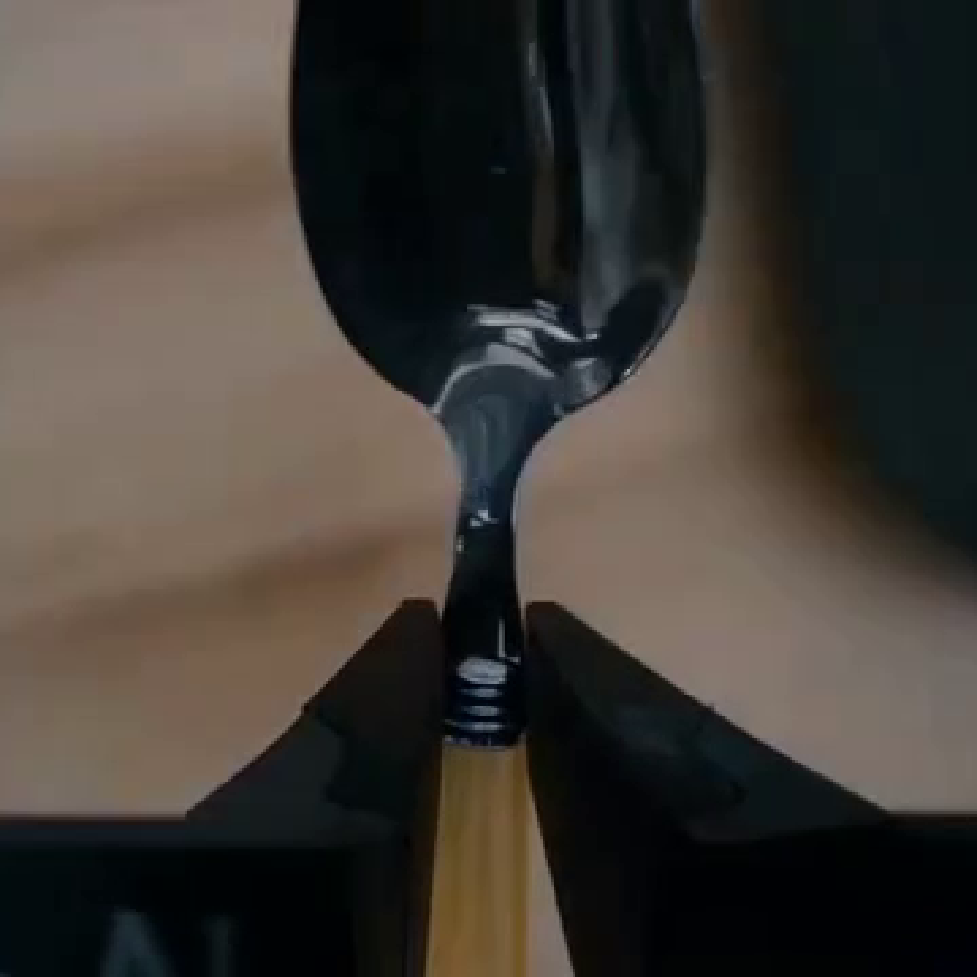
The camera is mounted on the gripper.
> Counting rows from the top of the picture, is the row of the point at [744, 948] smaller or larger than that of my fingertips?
larger
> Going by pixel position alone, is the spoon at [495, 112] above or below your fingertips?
above
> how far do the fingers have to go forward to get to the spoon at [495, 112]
0.010 metres
